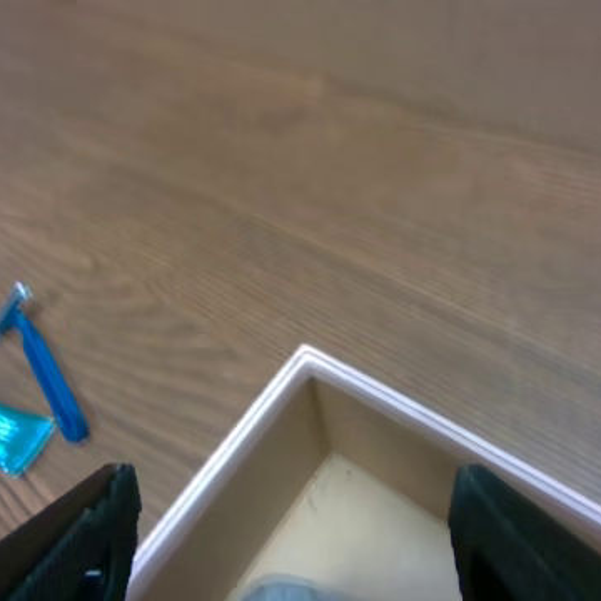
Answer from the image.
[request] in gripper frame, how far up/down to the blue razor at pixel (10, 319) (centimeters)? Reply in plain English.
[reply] For the arm to point straight at the blue razor at pixel (10, 319), its up/down shift in gripper coordinates is 9 cm down.
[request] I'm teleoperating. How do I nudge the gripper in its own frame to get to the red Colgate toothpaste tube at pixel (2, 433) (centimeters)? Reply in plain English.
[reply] The gripper should go 16 cm to the left, 12 cm down and 17 cm forward.
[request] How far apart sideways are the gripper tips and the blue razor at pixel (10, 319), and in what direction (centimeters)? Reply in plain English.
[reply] 18 cm to the left or so.
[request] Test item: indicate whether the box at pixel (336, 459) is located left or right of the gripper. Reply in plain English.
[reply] I'd say right.
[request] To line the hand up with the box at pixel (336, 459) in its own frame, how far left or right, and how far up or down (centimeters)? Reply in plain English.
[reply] In the gripper's frame, pointing the fingers straight at the box at pixel (336, 459) calls for a shift of 2 cm to the right and 12 cm down.
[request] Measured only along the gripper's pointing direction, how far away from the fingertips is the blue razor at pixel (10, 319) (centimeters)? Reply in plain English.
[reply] About 25 cm, forward only.
